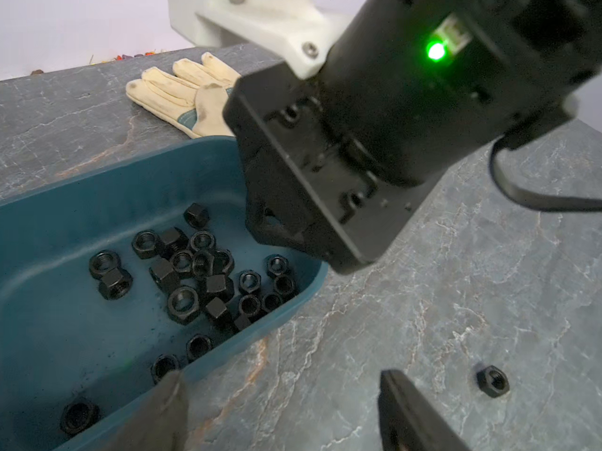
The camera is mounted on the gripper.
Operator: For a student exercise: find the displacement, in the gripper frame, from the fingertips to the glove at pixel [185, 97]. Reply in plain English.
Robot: 4.6 inches left, 0.8 inches up and 14.0 inches forward.
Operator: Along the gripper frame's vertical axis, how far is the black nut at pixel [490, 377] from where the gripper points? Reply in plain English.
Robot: The up/down offset of the black nut at pixel [490, 377] from the tool axis, in the end effector's frame, is 5.2 inches down.
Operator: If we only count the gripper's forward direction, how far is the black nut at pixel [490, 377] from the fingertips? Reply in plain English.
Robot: 4.0 inches ahead.
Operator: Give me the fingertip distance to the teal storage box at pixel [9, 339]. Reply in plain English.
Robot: The teal storage box at pixel [9, 339] is 9.1 inches away.
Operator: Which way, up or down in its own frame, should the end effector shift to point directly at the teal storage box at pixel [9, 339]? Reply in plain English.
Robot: In the gripper's frame, the vertical direction toward the teal storage box at pixel [9, 339] is down.
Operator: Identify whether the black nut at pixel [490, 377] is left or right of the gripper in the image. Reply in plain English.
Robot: Looks like right.
